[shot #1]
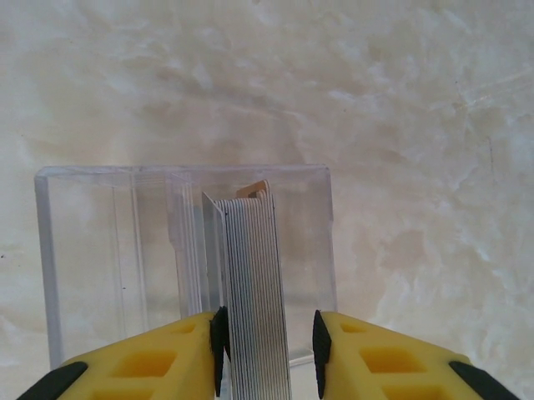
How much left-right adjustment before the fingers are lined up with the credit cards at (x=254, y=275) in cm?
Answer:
left by 0.4 centimetres
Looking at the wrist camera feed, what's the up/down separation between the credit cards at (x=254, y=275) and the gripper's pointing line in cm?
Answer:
up by 1.2 centimetres
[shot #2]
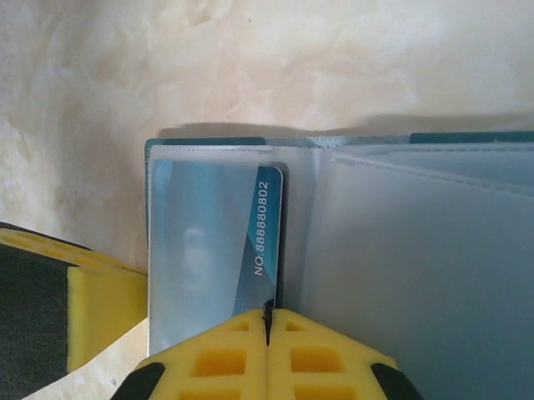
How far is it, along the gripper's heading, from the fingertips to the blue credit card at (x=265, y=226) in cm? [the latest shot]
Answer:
1.2 centimetres
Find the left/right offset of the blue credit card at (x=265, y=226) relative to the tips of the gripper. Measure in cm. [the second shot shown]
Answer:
left by 0.1 centimetres
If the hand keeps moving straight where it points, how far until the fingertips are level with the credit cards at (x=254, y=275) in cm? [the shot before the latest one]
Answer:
0.8 centimetres
